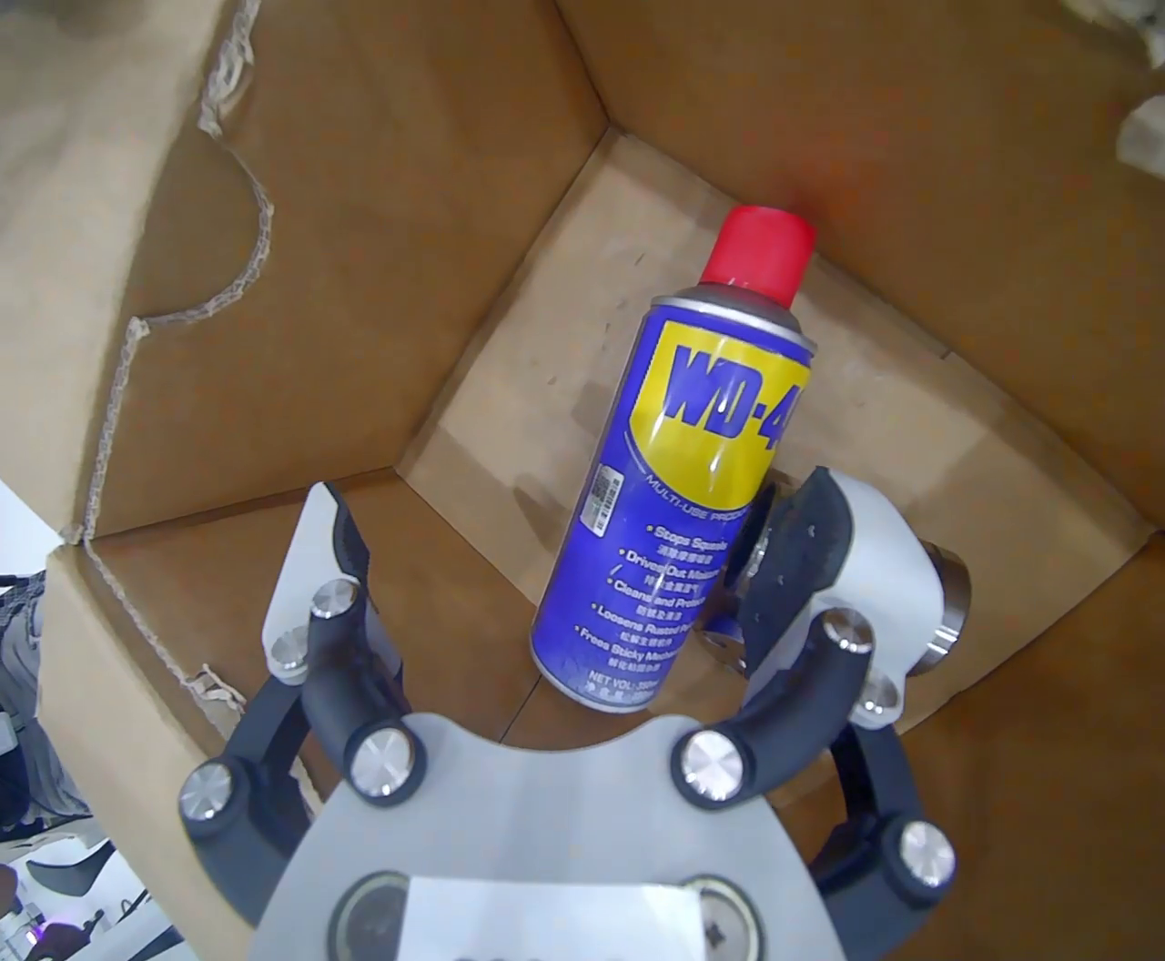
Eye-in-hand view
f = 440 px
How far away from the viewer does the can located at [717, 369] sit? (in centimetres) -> Somewhere near 13.3 centimetres.
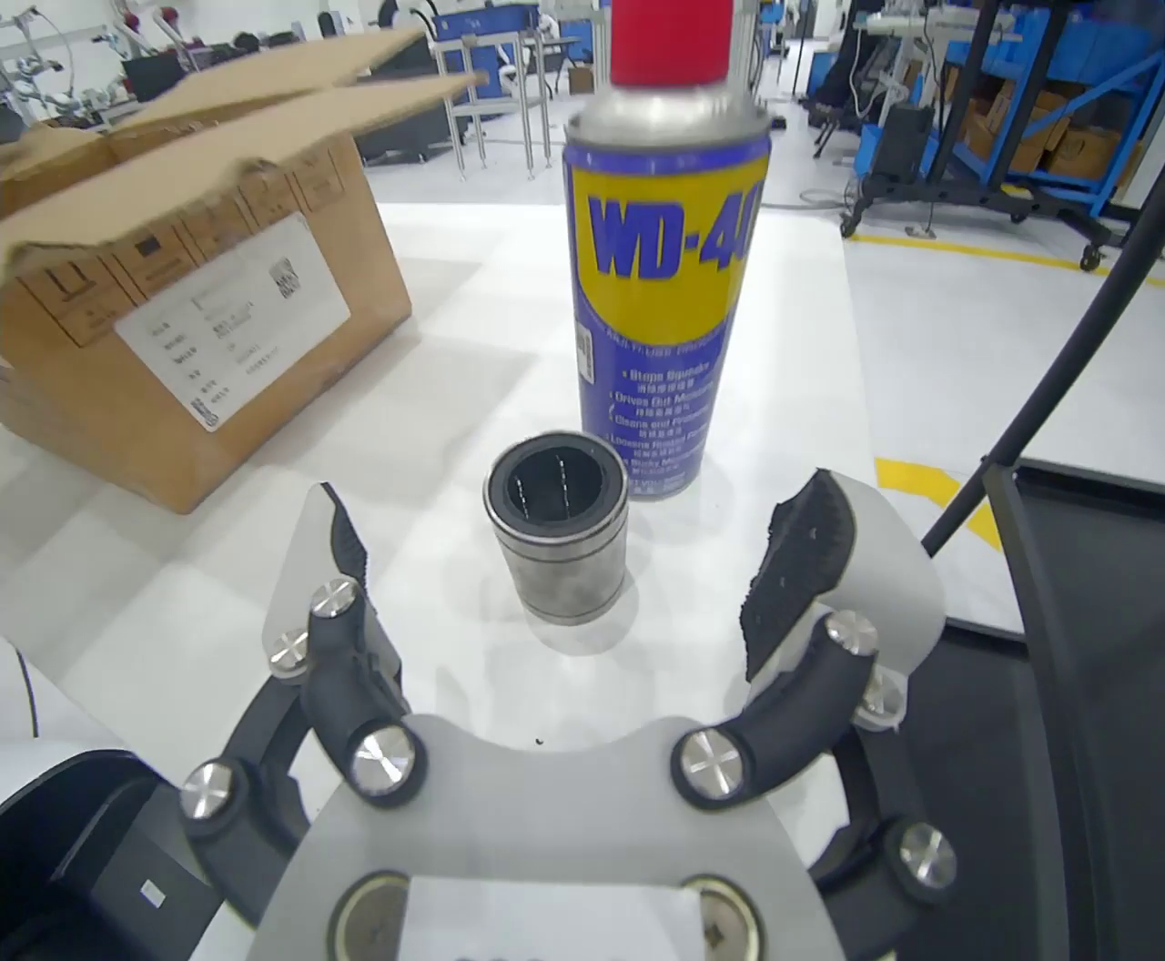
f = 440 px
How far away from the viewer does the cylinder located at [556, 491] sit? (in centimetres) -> Somewhere near 18.4 centimetres.
